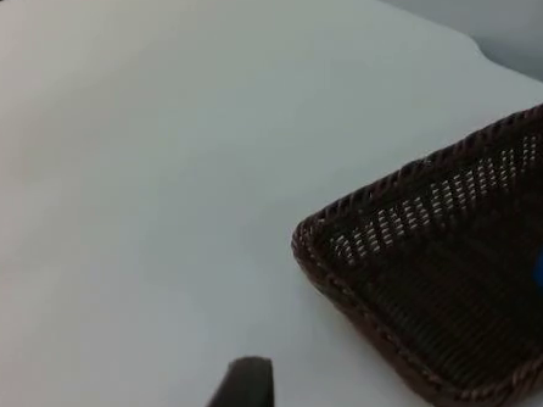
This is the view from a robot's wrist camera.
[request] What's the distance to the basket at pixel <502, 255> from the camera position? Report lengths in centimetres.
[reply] 56.6 centimetres
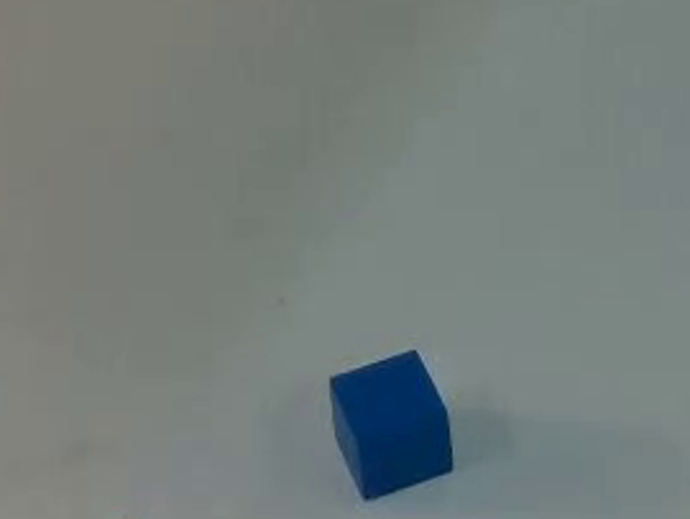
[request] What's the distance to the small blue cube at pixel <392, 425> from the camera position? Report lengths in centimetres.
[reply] 45.3 centimetres
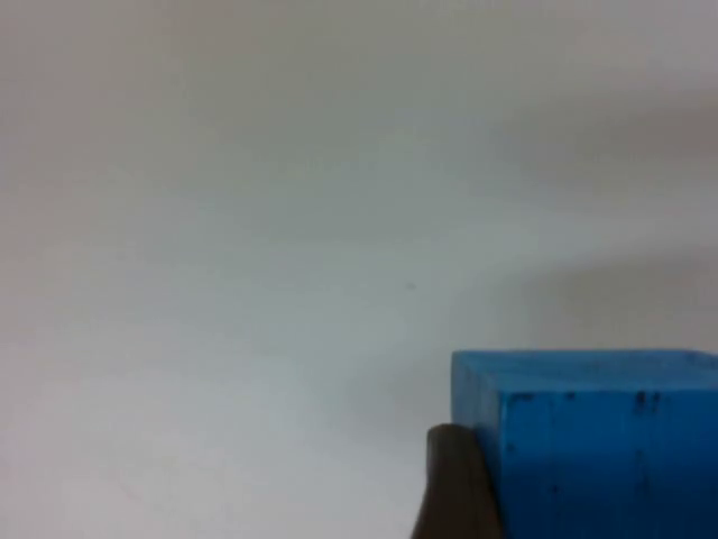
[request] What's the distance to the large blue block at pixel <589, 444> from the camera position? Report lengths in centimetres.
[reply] 9.3 centimetres
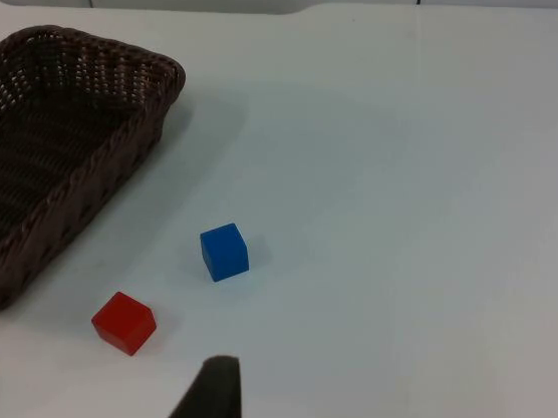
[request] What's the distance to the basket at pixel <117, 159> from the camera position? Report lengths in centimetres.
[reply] 48.2 centimetres
